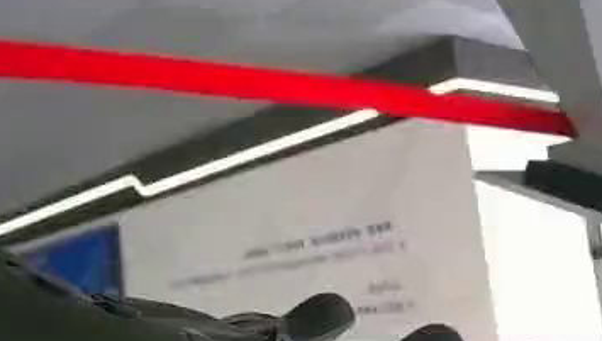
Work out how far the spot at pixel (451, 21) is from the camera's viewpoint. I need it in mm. 3192 mm
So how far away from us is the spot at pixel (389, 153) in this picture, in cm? 369.5 cm
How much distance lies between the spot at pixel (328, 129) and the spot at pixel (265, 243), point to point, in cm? 80.3 cm
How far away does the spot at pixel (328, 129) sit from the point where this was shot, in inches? 157.6 in
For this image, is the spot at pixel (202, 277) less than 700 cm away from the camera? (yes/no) yes
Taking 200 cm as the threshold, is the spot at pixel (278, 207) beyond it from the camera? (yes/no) yes
